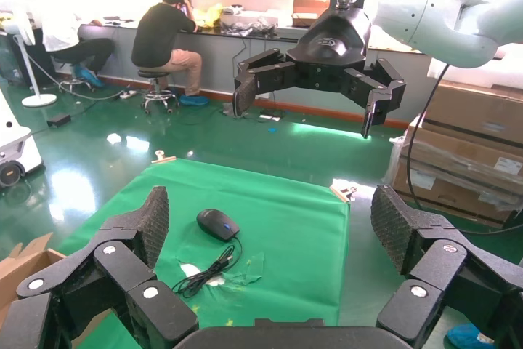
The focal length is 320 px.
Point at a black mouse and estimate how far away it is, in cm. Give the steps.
Location: (217, 225)
Edges: (202, 211), (231, 238)
Size in pixels = sqrt((231 - 202)^2 + (238 - 211)^2) = 40 px
Actual size: about 9.3 cm
Distance from the camera = focal length * actual size / size in pixels = 320 * 9.3 / 40 = 74.4 cm
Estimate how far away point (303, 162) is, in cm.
256.6
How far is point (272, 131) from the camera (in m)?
3.010
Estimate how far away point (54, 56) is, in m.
3.693
